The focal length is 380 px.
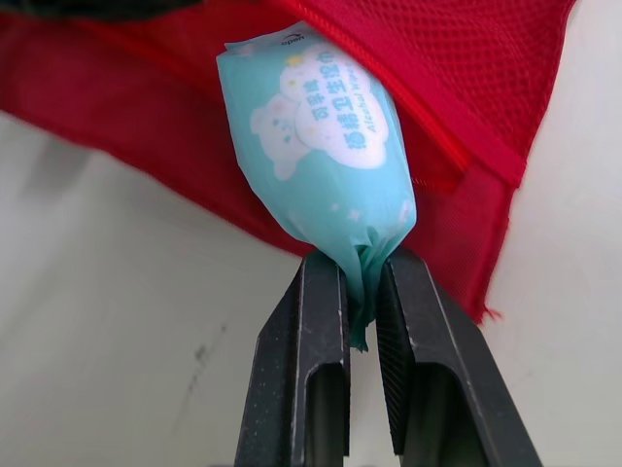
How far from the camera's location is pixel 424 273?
0.075m

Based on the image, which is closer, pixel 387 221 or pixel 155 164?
pixel 387 221

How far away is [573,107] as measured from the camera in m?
0.130

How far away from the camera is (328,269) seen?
7.6 cm

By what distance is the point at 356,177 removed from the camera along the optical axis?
0.259 feet

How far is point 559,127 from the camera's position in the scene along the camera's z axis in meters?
0.128

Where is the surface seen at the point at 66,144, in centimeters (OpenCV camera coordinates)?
(-8.6, -3.2, 13.2)

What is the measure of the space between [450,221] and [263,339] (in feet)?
0.227

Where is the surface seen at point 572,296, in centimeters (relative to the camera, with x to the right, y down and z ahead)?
(7.6, 1.7, 10.9)

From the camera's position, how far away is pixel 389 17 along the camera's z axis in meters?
0.111

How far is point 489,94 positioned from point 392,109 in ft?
0.154

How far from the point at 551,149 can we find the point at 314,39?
0.087 meters

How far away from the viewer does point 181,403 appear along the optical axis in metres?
0.105

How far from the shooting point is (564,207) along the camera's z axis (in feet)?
0.387

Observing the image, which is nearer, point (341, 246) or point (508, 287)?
point (341, 246)

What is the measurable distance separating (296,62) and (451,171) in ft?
0.179

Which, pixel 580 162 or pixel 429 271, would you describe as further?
pixel 580 162

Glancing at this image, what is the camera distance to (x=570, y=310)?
107 millimetres

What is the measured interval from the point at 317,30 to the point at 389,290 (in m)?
0.068

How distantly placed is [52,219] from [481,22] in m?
0.157

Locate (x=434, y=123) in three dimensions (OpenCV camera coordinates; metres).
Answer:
(0.035, -0.032, 0.106)
